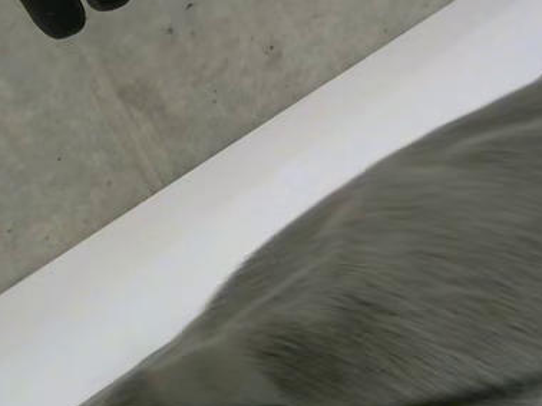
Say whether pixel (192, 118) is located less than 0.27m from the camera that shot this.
no
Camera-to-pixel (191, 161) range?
Looks like 0.664m.
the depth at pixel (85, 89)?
Pixel (85, 89) sits about 0.592m away.
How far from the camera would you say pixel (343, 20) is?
Roughly 0.758m.
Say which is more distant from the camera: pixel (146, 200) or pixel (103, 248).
Farther: pixel (146, 200)
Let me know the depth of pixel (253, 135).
I'd estimate 0.680m.
